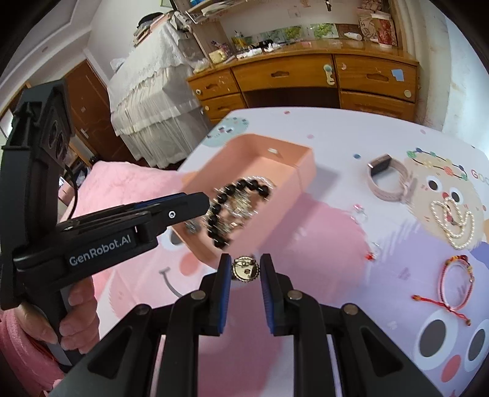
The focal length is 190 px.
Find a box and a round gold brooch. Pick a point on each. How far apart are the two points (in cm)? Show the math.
Box: pixel (303, 171), depth ≈ 20.6 cm
Round gold brooch: pixel (245, 271), depth ≈ 12.3 cm
Difference across the image ≈ 10.9 cm
Depth difference = 20.6 - 12.3 = 8.3 cm
Total distance = √(difference across the image² + depth difference²) = √(10.9² + 8.3²) = 13.7 cm
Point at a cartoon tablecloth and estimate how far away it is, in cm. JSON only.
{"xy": [333, 277], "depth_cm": 16.1}
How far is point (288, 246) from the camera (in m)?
0.198
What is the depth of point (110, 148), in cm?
250.4
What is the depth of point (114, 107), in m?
1.505
